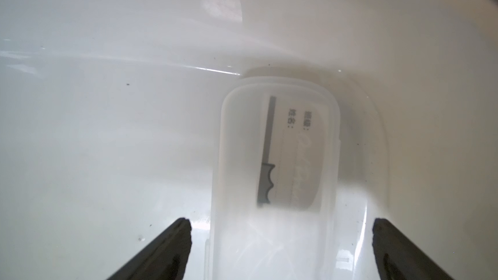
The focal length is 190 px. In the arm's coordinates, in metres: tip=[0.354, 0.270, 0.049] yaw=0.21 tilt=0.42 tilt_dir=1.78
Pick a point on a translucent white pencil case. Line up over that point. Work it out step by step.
Translucent white pencil case: pixel (274, 183)
Spot straight below the gripper: (276, 203)
Error right in the image ≈ 0.000 m
Error up in the image ≈ 0.012 m
Image right, in the arm's axes = (cos(yaw), sin(yaw)) = (cos(0.21), sin(0.21)) = (0.978, 0.208)
Image up, in the arm's axes = (-sin(yaw), cos(yaw)) = (-0.208, 0.978)
Move = error right × image right + error up × image up = 0.000 × (0.978, 0.208) + 0.012 × (-0.208, 0.978) = (-0.002, 0.012) m
New position = tip + move = (0.354, 0.270) + (-0.002, 0.012) = (0.352, 0.282) m
Length of the move = √((-0.002)² + 0.012²) = 0.012 m
Lined up to begin with (within 0.02 m)? 0.012 < 0.02, so yes
